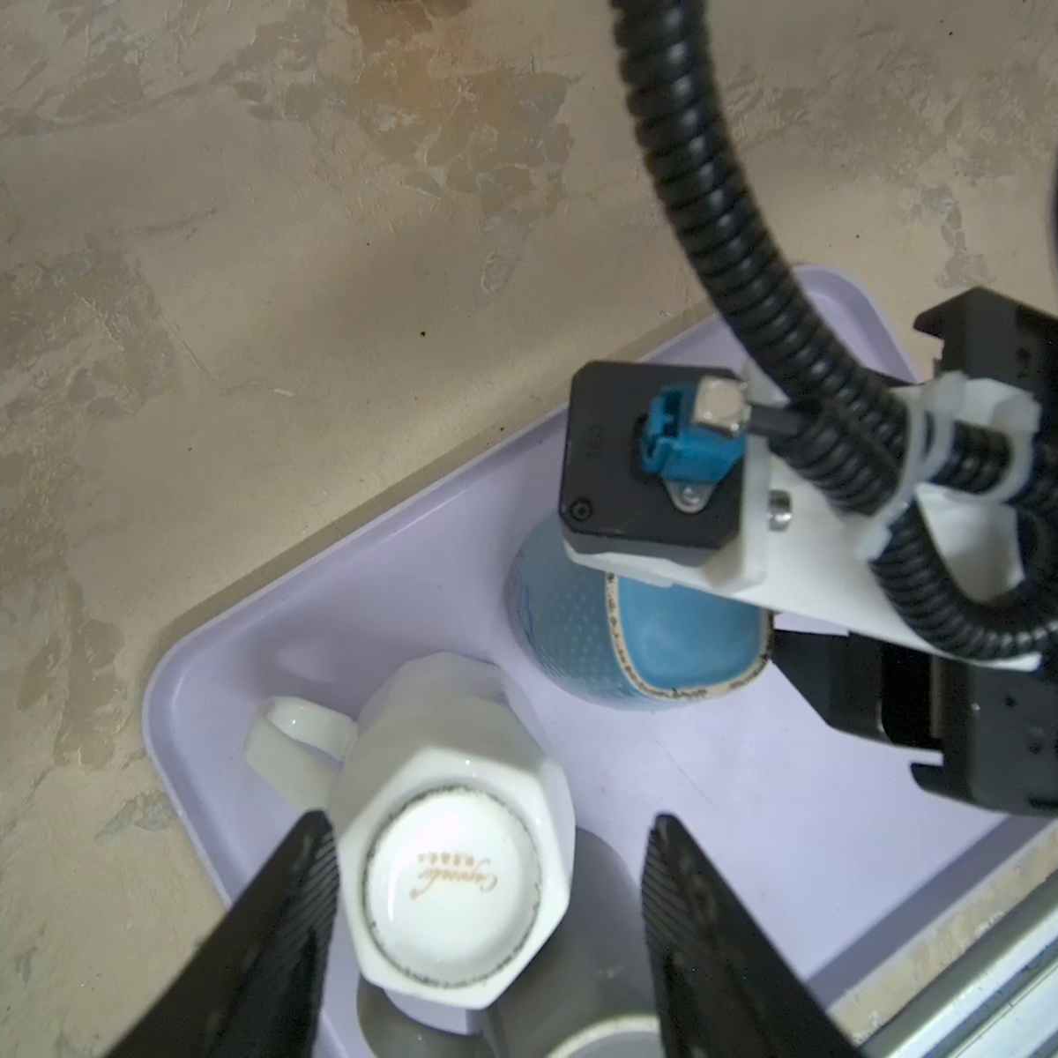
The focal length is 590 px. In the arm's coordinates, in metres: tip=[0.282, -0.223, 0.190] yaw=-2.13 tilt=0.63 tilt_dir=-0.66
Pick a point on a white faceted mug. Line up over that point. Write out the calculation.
White faceted mug: pixel (451, 879)
Where the gripper would land: (483, 761)
Gap right in the image ≈ -0.008 m
Gap up in the image ≈ -0.026 m
Image right, in the arm's axes = (cos(yaw), sin(yaw)) = (cos(-2.13), sin(-2.13)) = (-0.531, -0.848)
Image up, in the arm's axes = (-sin(yaw), cos(yaw)) = (0.848, -0.531)
Move = gap right · image right + gap up · image up = -0.008 · (-0.531, -0.848) + (-0.026) · (0.848, -0.531) = (-0.018, 0.021) m
Target = tip + move = (0.282, -0.223) + (-0.018, 0.021) = (0.264, -0.202) m
Length of the move = √((-0.018)² + 0.021²) = 0.028 m
Lined up already (within 0.02 m)? 0.028 ≥ 0.02, so no
